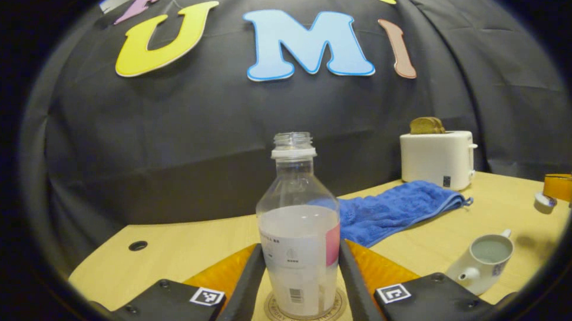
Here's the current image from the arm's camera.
Determine whether the surface at x=393, y=53 is positioned farther from the camera than the surface at x=366, y=237. Write 1 for yes and 0 for no.
Answer:
1
How far is the surface at x=414, y=253 from where the picture was taken? Report lengths in m. No need to be exact.
Answer:
0.19
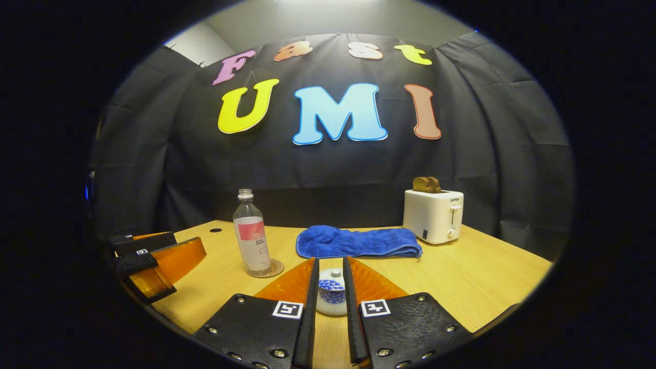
Determine whether the coaster seen at x=276, y=267 is positioned farther from the camera than the blue towel seen at x=356, y=241. Write 1 for yes and 0 for no.
Answer:
0
How far is the surface at x=416, y=204 from where the picture was taken? Report lengths in m. No need to be exact.
Answer:
0.50
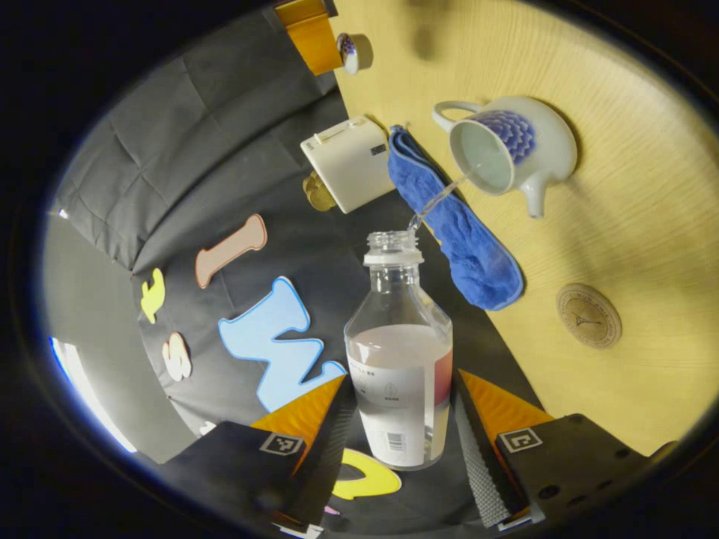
Determine whether the surface at x=529, y=356 is positioned farther from the camera than the glazed teapot seen at x=509, y=146. Write 1 for yes and 0 for no.
Answer:
1
How far is the surface at x=527, y=119 from where the picture was taken? Report lengths in m. No need to be exact.
Answer:
0.09
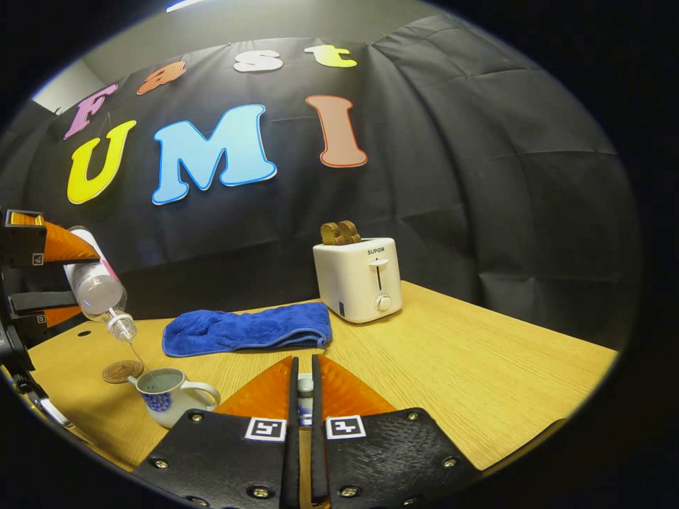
Determine whether the surface at x=242, y=360 is positioned farther from the camera than the surface at x=317, y=143. Write 1 for yes and 0 for no.
Answer:
0
How far is the surface at x=159, y=227 from where the picture was taken? Report lengths in m. No need to be exact.
Answer:
0.49
